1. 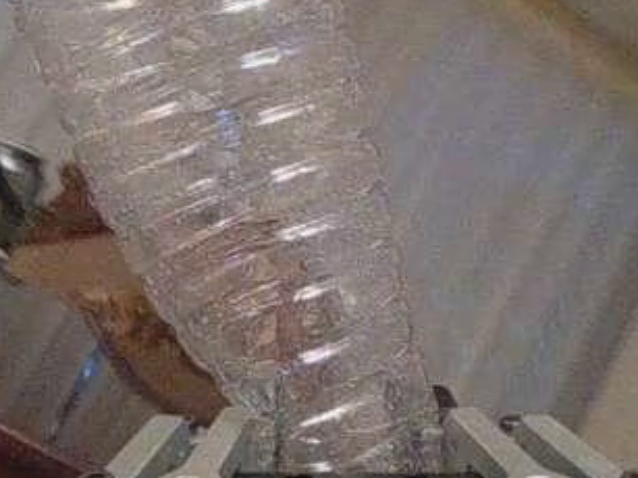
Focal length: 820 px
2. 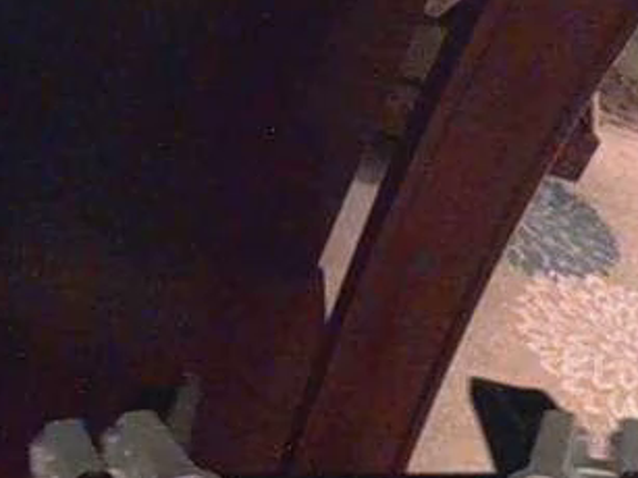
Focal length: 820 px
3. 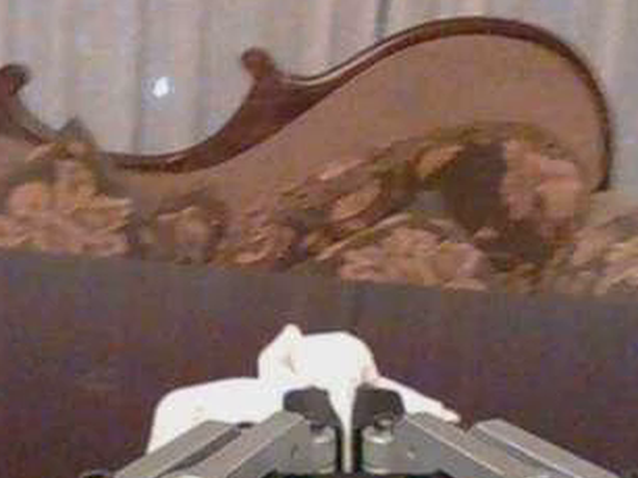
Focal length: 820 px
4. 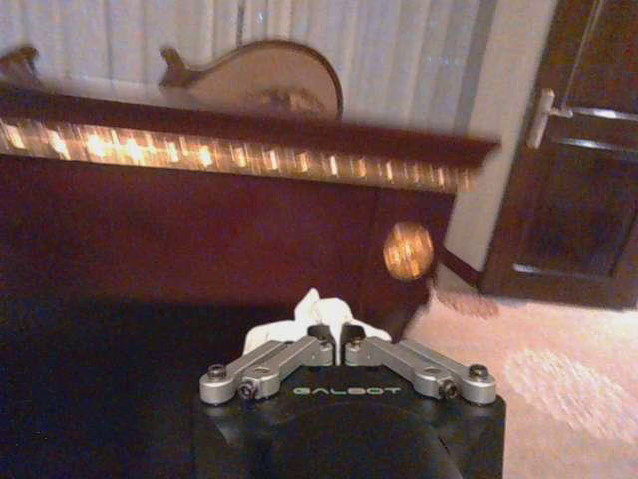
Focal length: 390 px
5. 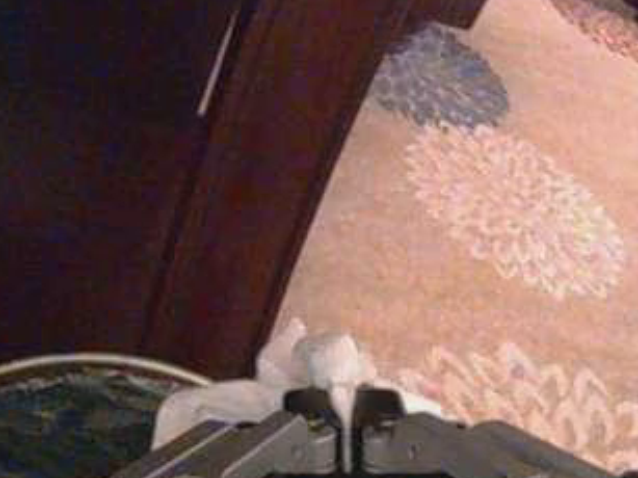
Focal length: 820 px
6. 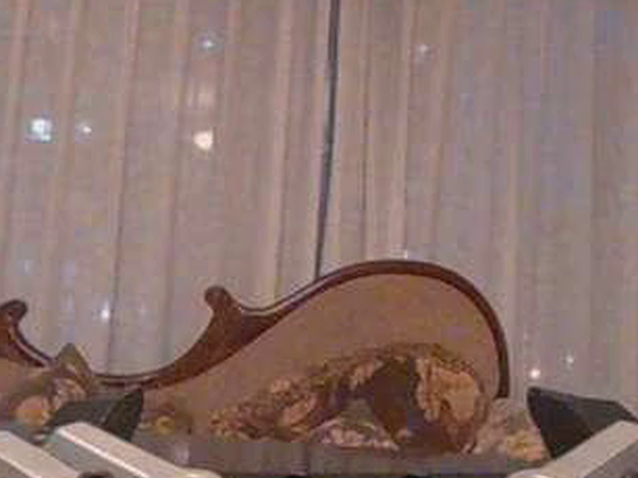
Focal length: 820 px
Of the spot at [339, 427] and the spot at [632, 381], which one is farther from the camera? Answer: the spot at [632, 381]
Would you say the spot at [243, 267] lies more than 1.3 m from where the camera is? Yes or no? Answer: yes
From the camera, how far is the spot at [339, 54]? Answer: 3.02 m
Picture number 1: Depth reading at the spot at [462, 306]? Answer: 2.69 m
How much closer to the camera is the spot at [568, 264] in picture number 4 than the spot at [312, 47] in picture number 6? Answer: 1.12 m
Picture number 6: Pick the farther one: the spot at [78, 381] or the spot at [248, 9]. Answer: the spot at [248, 9]
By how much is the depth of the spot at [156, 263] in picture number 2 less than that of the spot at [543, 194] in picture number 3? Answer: 0.80 m
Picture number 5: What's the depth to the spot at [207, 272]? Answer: 0.44 m
